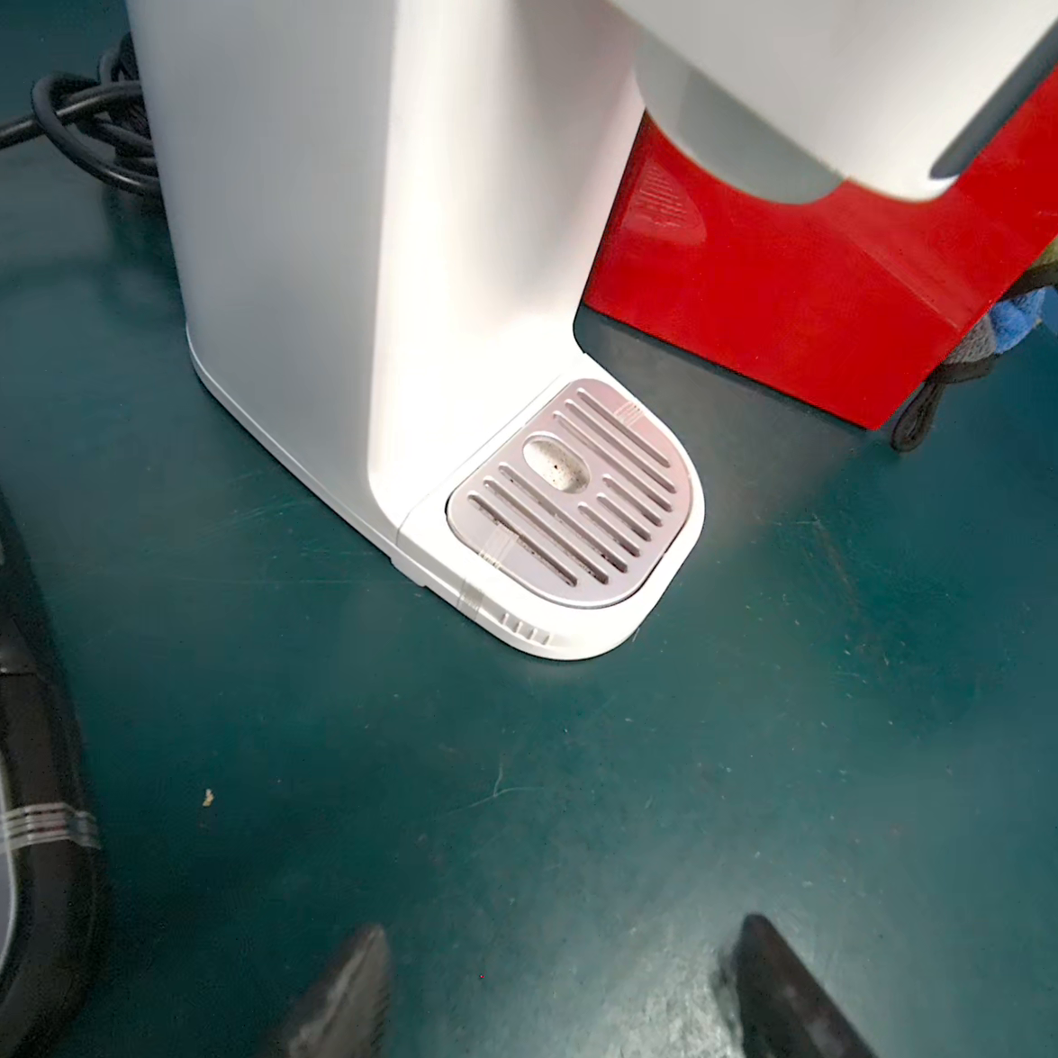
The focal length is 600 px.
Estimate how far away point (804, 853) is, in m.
0.204
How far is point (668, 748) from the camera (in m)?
0.205
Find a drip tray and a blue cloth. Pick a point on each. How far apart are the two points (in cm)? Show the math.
Drip tray: at (574, 508), depth ≈ 21.2 cm
Blue cloth: at (1006, 324), depth ≈ 31.6 cm
Offset across the image ≈ 24.9 cm
Depth offset = 31.6 - 21.2 = 10.4 cm
Distance = √(offset across the image² + depth offset²) = √(24.9² + 10.4²) = 27.0 cm
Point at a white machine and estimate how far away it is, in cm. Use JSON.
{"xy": [393, 148], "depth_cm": 11.7}
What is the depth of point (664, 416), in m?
0.275
